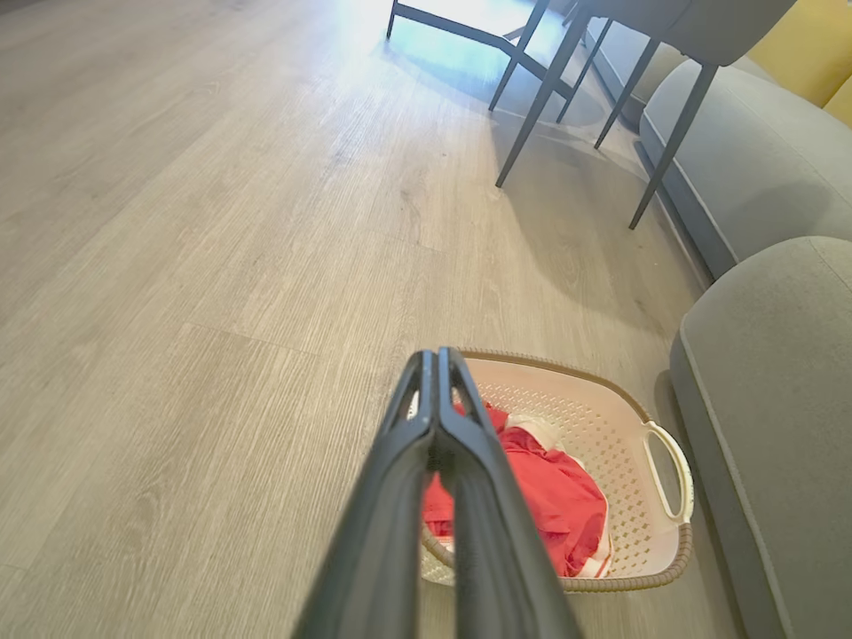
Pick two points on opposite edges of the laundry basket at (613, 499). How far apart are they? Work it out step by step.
True size ≈ 24.0 cm
Endpoints: (555, 363), (652, 587)
Apparent size = √((652 - 555)² + (587 - 363)²) = 244 px
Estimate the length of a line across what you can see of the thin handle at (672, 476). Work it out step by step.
True size ≈ 10.5 cm
Endpoints: (653, 422), (688, 521)
Apparent size = √((688 - 653)² + (521 - 422)²) = 105 px
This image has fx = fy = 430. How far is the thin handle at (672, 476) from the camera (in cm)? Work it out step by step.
Depth = focal length · true size / apparent size = 430 · 10.5 / 105 = 43.0 cm
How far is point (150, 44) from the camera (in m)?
1.065
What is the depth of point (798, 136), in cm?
98.1
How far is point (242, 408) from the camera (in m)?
0.521
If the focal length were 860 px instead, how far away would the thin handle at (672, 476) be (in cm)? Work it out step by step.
Depth = focal length · true size / apparent size = 860 · 10.5 / 105 = 86.0 cm
